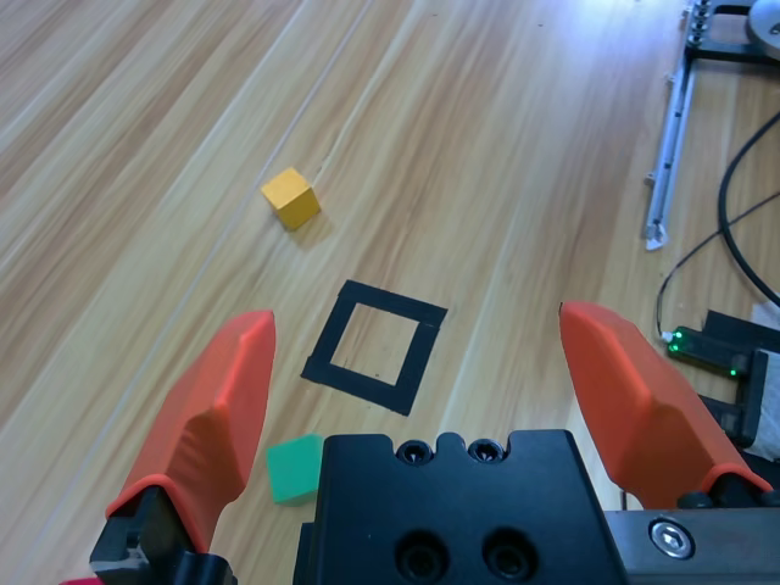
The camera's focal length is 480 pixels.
Q1. Tell me how far into the scene the yellow cube at pixel (x=288, y=191) sits, measured from the camera. Answer in a sentence.
A1. That's 47.4 cm.

Q2. How wide do my fingers need to spread to hold the yellow cube at pixel (x=288, y=191)? Answer in a sentence.
A2. It's about 4.2 cm across.

Q3. What's the z-distance of the green cube at pixel (x=294, y=462) from the camera? Tell me briefly.
A3. Maybe 35.1 cm.

Q4. Determine the distance from the green cube at pixel (x=294, y=462) to the yellow cube at pixel (x=288, y=191). Tell me briefly.
A4. Best guess: 25.9 cm.

